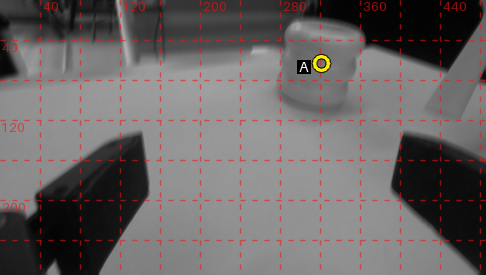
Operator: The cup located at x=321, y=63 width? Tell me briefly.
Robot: About 9.9 centimeters, judging by the image.
